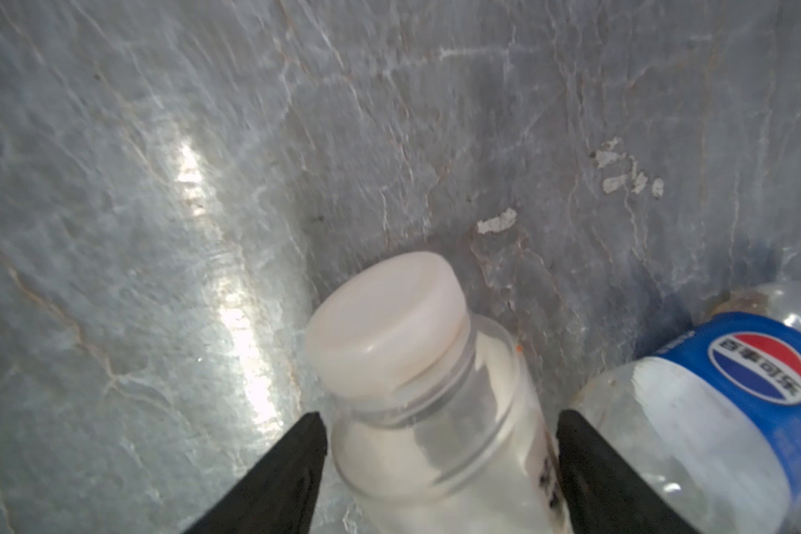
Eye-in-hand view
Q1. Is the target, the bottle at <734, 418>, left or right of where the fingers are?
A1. right

